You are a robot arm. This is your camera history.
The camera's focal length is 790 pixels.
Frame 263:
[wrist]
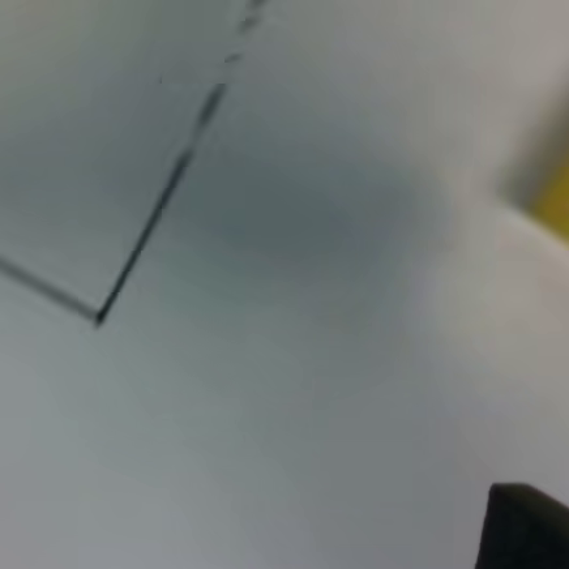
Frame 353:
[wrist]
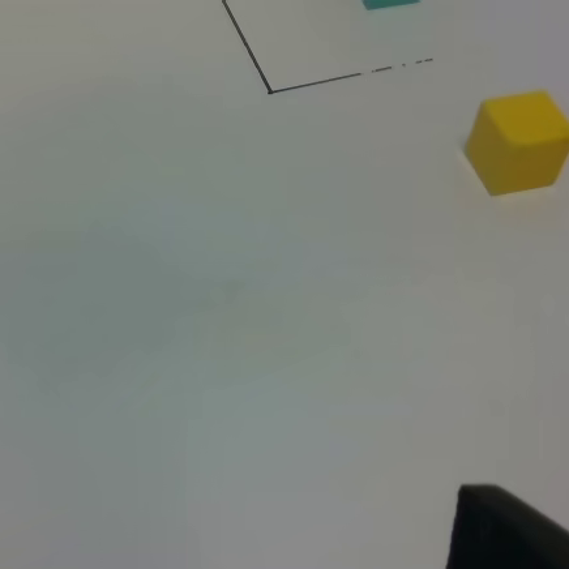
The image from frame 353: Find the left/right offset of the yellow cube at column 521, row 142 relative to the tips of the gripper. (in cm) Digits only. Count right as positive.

19.2

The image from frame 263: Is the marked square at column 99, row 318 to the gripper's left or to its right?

left

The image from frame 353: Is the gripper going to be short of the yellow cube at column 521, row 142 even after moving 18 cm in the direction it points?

yes

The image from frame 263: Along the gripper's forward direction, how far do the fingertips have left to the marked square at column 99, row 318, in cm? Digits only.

11.0

